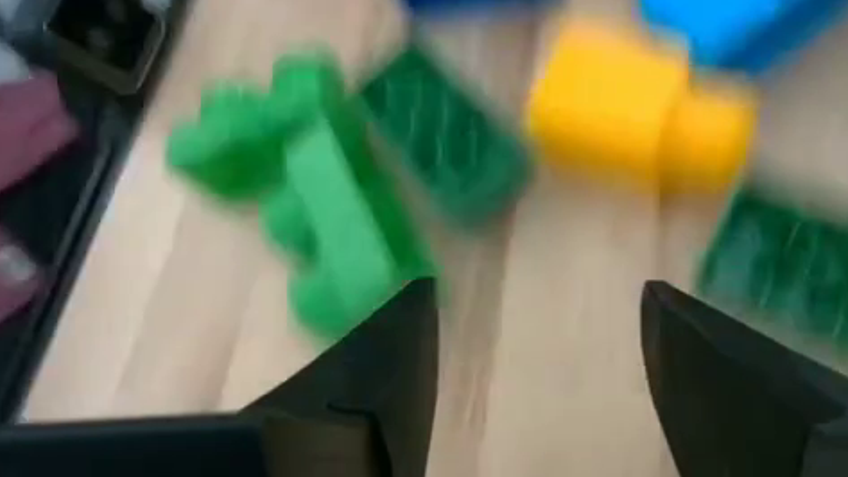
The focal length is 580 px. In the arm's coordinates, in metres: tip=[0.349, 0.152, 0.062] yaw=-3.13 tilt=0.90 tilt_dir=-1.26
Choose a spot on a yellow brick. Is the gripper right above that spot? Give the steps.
Yellow brick: at (631, 108)
Where the gripper would land: (600, 363)
Gap right in the picture ≈ 0.020 m
Gap up in the picture ≈ 0.058 m
Picture right, in the arm's axes = (cos(yaw), sin(yaw)) = (cos(-3.13), sin(-3.13)) = (-1.000, -0.012)
Picture up, in the arm's axes = (-sin(yaw), cos(yaw)) = (0.012, -1.000)
Move = gap right × picture right + gap up × picture up = 0.020 × (-1.000, -0.012) + 0.058 × (0.012, -1.000) = (-0.019, -0.058) m
New position = tip + move = (0.349, 0.152) + (-0.019, -0.058) = (0.330, 0.094) m
Distance to move = √((-0.019)² + (-0.058)²) = 0.061 m
Lined up (within 0.02 m)? 0.061 ≥ 0.02, so no
